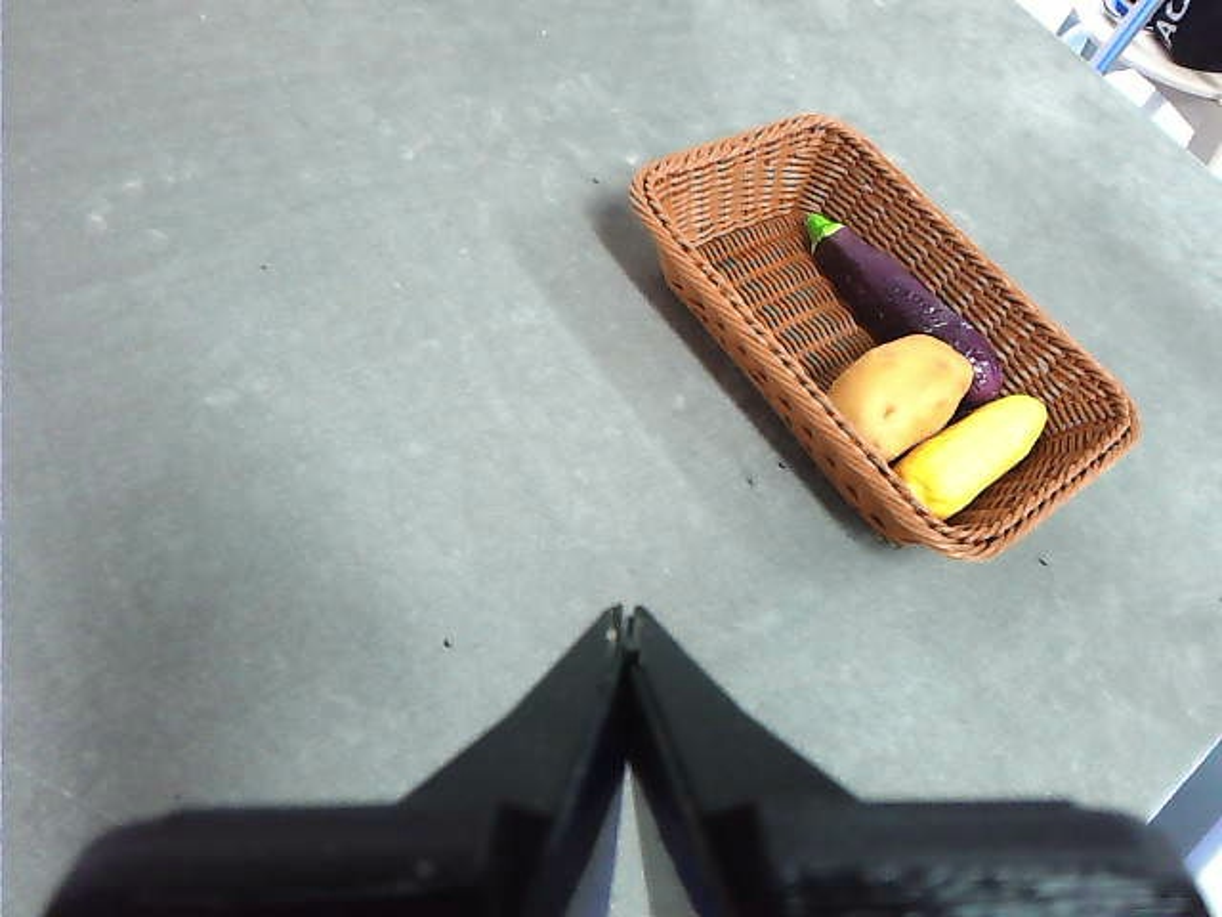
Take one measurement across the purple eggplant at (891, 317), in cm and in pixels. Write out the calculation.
Physical span ≈ 4.3 cm
Edge pixels: (874, 338), (921, 283)
Apparent span = √((921 - 874)² + (338 - 283)²) = 72 px
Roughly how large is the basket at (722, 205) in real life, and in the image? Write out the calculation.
Physical span ≈ 29.2 cm
Edge pixels: (692, 151), (1051, 511)
Apparent span = √((1051 - 692)² + (511 - 151)²) = 508 px
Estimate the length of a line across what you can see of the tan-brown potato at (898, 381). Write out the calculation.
Physical span ≈ 5.6 cm
Edge pixels: (869, 352), (941, 425)
Apparent span = √((941 - 869)² + (425 - 352)²) = 103 px
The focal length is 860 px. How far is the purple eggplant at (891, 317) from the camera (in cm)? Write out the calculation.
Depth = focal length · physical span / apparent span = 860 · 4.3 / 72 = 51.4 cm
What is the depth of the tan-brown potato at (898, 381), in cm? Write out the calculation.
Depth = focal length · physical span / apparent span = 860 · 5.6 / 103 = 46.8 cm
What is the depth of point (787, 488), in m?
0.493
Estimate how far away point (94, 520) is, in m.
0.385
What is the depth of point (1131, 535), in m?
0.543
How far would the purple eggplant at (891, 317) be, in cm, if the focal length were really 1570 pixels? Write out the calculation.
Depth = focal length · physical span / apparent span = 1570 · 4.3 / 72 = 93.8 cm
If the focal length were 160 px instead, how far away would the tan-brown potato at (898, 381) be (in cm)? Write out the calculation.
Depth = focal length · physical span / apparent span = 160 · 5.6 / 103 = 8.7 cm
